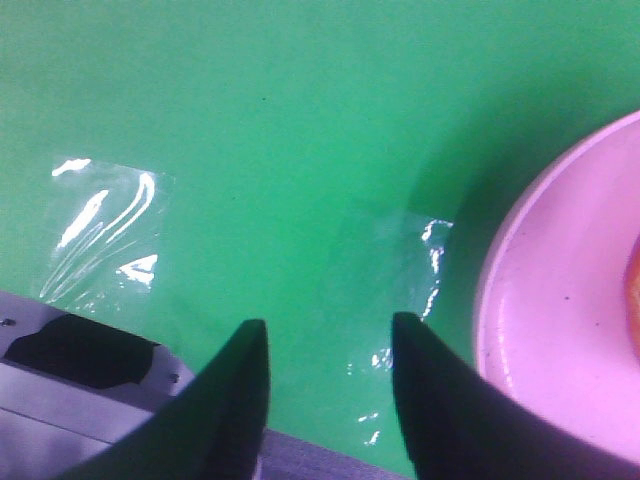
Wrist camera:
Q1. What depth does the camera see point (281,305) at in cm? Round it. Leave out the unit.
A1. 26

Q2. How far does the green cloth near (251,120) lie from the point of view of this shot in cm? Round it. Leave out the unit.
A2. 24

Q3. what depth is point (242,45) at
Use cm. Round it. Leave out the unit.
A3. 24

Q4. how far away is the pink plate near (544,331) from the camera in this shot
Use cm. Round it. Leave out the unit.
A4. 26

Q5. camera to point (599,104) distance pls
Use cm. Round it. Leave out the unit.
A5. 24

